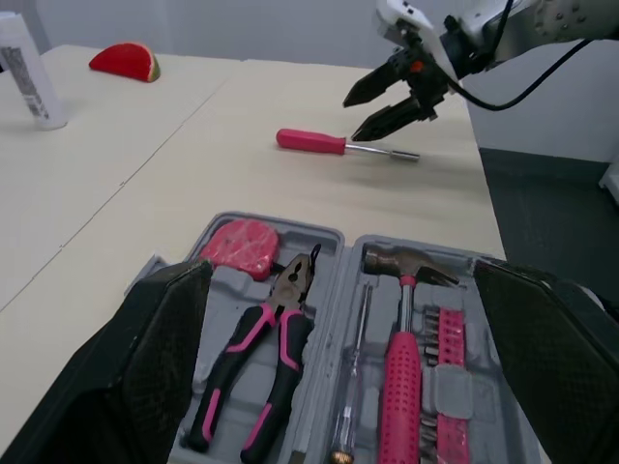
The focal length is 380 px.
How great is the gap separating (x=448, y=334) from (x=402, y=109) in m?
0.235

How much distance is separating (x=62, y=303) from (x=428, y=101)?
366 mm

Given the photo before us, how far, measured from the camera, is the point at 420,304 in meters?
0.273

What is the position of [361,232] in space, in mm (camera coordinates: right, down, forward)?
(46, 1, 355)

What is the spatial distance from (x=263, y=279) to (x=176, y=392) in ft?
0.741

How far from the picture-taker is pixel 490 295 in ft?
0.307

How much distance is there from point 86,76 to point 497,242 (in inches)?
27.27

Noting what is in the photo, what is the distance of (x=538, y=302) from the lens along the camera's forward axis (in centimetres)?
7.4

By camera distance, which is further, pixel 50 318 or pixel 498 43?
pixel 498 43

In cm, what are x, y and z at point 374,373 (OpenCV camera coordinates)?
(4.0, 9.1, 24.3)

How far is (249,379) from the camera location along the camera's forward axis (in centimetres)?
23.5

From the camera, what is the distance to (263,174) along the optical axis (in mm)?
422

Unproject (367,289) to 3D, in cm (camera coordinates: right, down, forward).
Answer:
(4.1, 4.3, 28.5)

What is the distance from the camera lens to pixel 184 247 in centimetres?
33.4

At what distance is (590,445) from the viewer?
0.202ft

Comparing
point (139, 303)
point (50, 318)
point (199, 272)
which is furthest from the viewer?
point (50, 318)

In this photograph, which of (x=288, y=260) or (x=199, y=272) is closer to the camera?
(x=199, y=272)

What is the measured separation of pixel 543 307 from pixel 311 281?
0.225 m

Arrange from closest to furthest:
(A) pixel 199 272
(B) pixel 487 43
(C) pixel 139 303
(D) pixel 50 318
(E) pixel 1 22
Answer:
(C) pixel 139 303, (A) pixel 199 272, (D) pixel 50 318, (B) pixel 487 43, (E) pixel 1 22

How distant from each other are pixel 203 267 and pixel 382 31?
0.317m

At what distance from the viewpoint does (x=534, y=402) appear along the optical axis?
0.075 m

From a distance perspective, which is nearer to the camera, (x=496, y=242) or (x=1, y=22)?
(x=496, y=242)

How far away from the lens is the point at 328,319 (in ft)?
0.856
